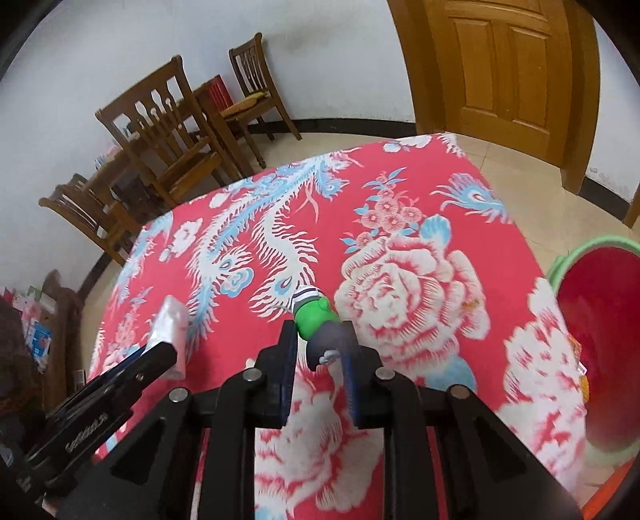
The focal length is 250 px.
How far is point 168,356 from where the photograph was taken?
0.472ft

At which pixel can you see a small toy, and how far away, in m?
[316,320], 0.117 m

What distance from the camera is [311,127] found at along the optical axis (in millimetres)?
1693

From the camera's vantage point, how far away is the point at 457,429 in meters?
0.048

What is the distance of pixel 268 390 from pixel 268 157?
1.880 meters

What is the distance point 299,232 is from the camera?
0.247 metres

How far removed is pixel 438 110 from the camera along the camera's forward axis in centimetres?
107.6

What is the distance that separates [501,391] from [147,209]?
1.617 m

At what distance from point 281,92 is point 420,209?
1.863m

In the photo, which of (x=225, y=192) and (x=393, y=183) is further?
(x=225, y=192)

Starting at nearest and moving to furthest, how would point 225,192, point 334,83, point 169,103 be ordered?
point 225,192
point 169,103
point 334,83

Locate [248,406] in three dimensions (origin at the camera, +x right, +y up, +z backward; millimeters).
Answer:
(-21, -43, -63)

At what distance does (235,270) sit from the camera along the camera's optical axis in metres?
0.245

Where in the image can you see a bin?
[600,304]

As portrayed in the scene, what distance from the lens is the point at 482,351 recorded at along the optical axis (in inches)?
4.99

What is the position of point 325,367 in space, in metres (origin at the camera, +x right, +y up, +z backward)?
(0.005, -0.070, -0.159)

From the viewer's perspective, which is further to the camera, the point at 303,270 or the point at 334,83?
the point at 334,83

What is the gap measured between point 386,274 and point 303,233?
99 mm

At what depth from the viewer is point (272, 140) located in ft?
6.262
